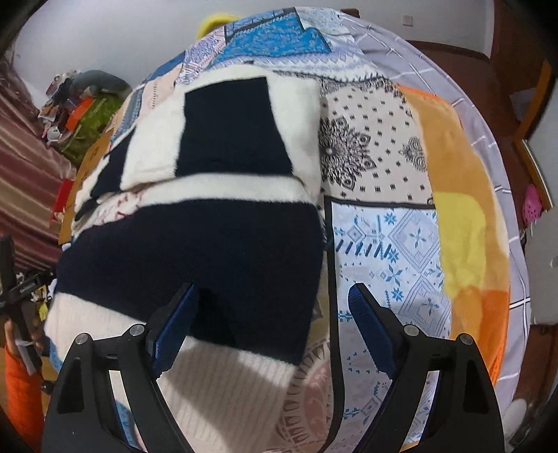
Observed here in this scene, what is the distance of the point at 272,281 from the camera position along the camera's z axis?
0.126m

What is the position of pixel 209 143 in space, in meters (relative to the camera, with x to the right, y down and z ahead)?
(-0.057, -0.079, 0.178)

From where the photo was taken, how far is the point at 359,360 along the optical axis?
4.78 inches

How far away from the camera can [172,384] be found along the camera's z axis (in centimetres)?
9.4

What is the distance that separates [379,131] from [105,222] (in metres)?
0.337

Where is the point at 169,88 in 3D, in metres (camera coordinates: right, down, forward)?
(-0.315, -0.437, 0.496)

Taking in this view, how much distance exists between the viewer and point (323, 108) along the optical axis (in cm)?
24.0

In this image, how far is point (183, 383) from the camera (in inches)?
3.75

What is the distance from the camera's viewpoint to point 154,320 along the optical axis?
75 millimetres

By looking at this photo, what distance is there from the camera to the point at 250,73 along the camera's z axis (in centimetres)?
23.4

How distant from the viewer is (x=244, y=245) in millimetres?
133

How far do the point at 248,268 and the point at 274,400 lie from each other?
8.2 cm

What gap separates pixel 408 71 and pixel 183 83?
563 millimetres

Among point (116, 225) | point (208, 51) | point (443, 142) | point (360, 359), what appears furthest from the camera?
point (208, 51)

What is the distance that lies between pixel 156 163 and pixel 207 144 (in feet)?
0.200

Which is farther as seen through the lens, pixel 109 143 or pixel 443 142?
pixel 109 143

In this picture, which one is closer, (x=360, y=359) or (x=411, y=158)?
(x=360, y=359)
